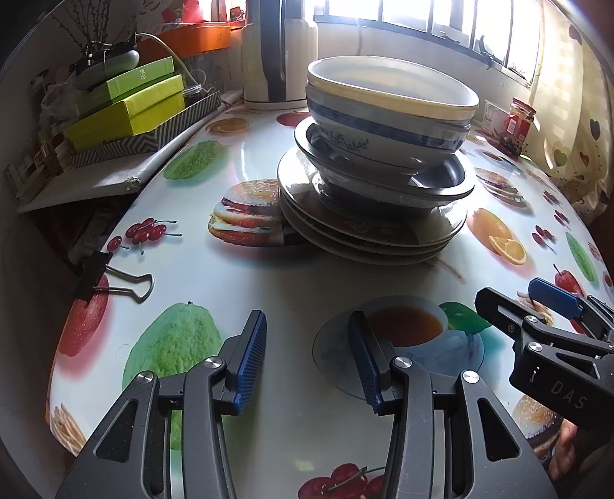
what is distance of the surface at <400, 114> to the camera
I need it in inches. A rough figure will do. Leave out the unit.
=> 3
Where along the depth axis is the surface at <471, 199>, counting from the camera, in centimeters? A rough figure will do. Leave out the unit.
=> 20
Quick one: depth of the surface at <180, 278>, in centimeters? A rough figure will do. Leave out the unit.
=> 15
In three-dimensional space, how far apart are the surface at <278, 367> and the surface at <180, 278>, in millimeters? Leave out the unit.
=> 90
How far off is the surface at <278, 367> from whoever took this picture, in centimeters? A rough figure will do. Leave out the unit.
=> 11
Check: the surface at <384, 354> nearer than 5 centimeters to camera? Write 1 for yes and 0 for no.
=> 0
